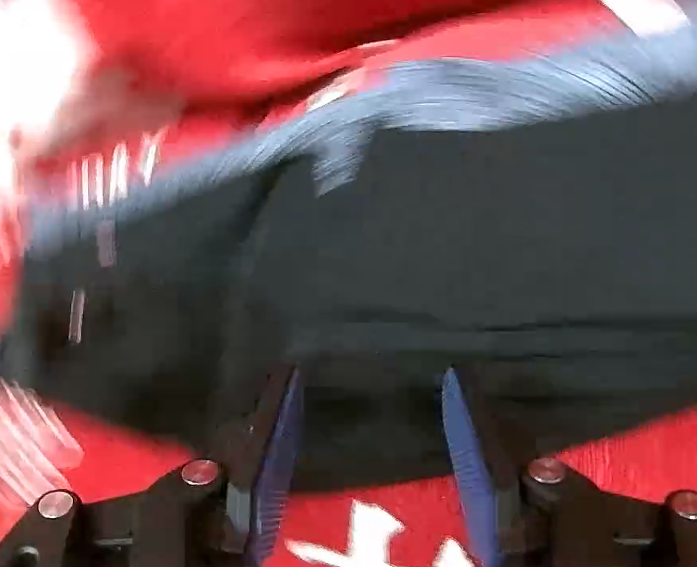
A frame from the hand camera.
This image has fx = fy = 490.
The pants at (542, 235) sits 20.4 centimeters from the camera.
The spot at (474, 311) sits 20.9 centimeters from the camera.
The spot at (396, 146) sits 25.9 centimeters from the camera.
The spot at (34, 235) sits 39.5 centimeters from the camera.
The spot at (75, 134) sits 42.2 centimeters from the camera.
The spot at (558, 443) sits 18.1 centimeters from the camera.
